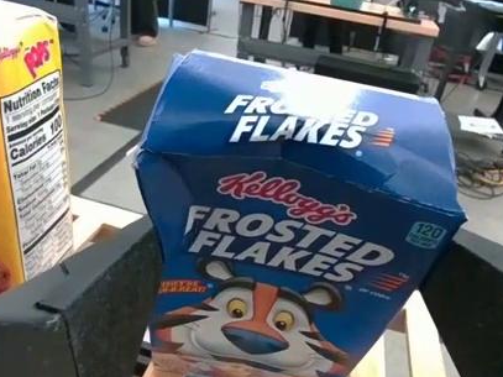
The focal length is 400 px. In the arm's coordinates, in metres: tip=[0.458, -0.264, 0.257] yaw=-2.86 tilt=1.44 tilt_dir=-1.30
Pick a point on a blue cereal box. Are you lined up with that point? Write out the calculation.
Blue cereal box: at (294, 162)
Going straight down, the gripper lands at: (297, 233)
Error right in the picture ≈ -0.006 m
Error up in the picture ≈ -0.018 m (measured in the arm's xy plane; from this camera angle, the point appears above the landing spot)
Picture right, in the arm's axes = (cos(yaw), sin(yaw)) = (cos(-2.86), sin(-2.86)) = (-0.961, -0.278)
Picture up, in the arm's axes = (-sin(yaw), cos(yaw)) = (0.278, -0.961)
Move = error right × picture right + error up × picture up = -0.006 × (-0.961, -0.278) + (-0.018) × (0.278, -0.961) = (0.001, 0.019) m
New position = tip + move = (0.458, -0.264) + (0.001, 0.019) = (0.459, -0.245) m
Distance to move = √(0.001² + 0.019²) = 0.019 m
Lined up (within 0.02 m)? 0.019 < 0.02, so yes
